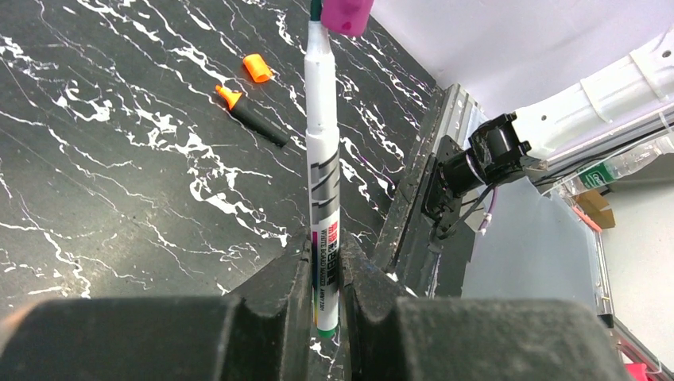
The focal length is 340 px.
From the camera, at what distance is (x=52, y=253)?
250 millimetres

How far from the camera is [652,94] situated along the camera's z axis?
367 mm

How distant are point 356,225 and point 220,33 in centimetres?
29.7

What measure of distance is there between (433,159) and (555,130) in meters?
0.188

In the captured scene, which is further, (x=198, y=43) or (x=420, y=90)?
(x=420, y=90)

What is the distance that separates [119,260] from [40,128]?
0.418ft

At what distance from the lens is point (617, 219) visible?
2.472 metres

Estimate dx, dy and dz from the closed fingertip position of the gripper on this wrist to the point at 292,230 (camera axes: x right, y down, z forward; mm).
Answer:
(-39, 22, 226)

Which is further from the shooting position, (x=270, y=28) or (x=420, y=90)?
(x=420, y=90)

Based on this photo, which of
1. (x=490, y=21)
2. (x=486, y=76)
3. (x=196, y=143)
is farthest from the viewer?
(x=486, y=76)

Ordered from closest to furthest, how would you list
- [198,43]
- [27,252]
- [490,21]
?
1. [27,252]
2. [198,43]
3. [490,21]

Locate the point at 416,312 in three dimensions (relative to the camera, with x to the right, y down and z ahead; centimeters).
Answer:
(0.8, 1.2, 3.3)

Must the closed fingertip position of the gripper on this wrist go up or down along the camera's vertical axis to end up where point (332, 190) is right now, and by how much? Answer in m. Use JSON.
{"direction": "up", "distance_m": 0.019}

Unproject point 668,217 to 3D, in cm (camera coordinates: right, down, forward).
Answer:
(220.2, 15.2, 221.9)

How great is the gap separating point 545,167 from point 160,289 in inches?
32.54

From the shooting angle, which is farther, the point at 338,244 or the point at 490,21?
the point at 490,21

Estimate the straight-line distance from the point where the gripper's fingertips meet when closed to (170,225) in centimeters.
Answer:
21.0

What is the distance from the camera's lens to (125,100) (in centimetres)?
32.8

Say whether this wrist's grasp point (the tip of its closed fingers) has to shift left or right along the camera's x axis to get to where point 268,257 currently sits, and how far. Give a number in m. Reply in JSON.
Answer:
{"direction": "left", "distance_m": 0.061}

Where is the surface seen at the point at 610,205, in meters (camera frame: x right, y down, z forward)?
(2.134, 0.087, 2.586)

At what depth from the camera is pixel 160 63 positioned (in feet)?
1.198

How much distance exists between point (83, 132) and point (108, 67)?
0.260ft

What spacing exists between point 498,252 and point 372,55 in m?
0.412

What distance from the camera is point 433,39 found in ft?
2.307

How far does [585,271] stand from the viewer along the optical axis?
2.499 feet

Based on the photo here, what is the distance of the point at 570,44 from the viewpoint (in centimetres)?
62.4

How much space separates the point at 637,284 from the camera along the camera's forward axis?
6.840 ft
